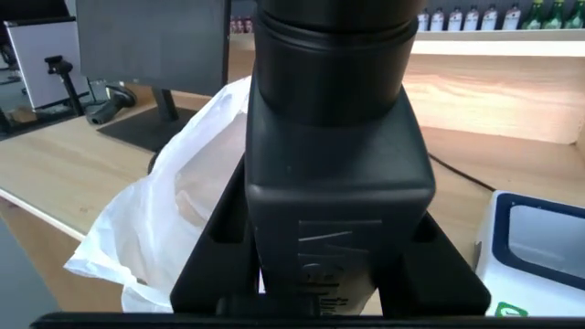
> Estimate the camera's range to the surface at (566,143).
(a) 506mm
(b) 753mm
a
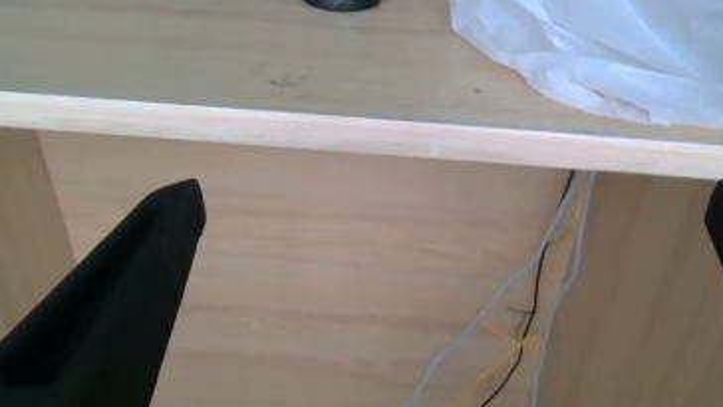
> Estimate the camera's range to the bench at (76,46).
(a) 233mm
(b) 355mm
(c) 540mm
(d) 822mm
b
